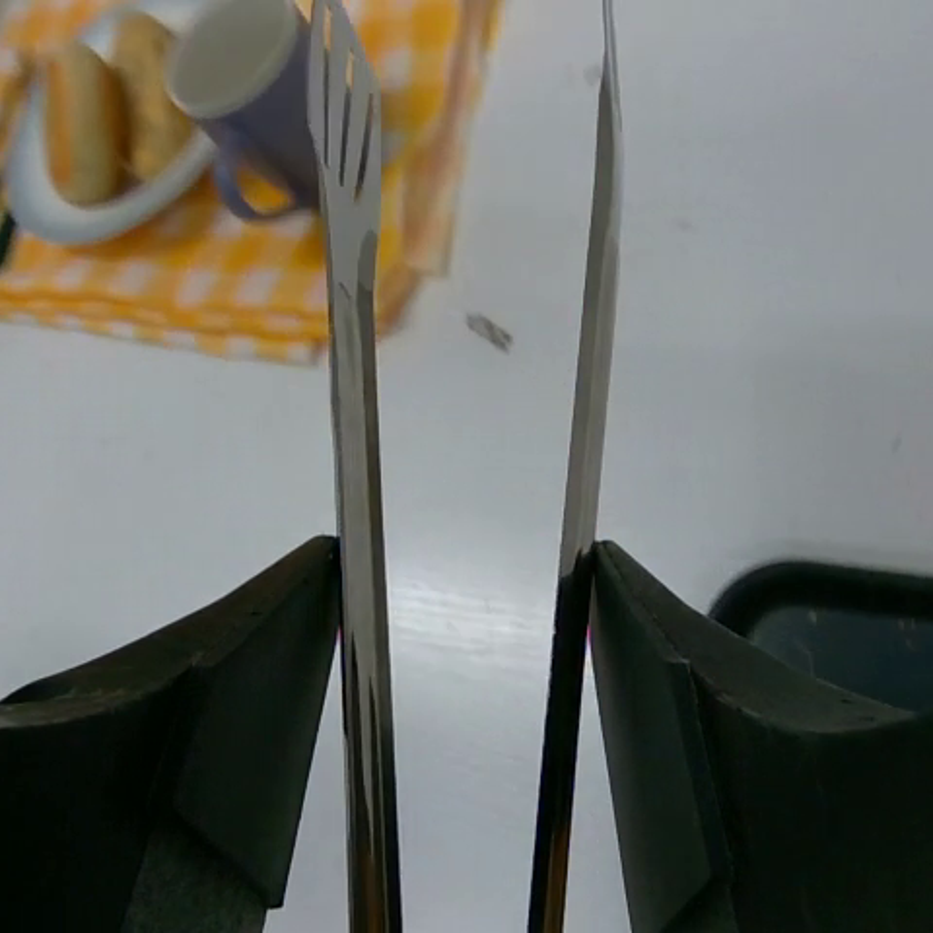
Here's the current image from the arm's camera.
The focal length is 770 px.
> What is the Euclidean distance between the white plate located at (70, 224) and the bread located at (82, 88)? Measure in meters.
roughly 0.085 m
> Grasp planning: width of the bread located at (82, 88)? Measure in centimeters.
roughly 4.8 cm
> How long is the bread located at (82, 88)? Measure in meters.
roughly 0.098 m
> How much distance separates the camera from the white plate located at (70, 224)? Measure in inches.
roughly 19.7 in
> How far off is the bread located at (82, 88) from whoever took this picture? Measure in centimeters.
roughly 47.4 cm
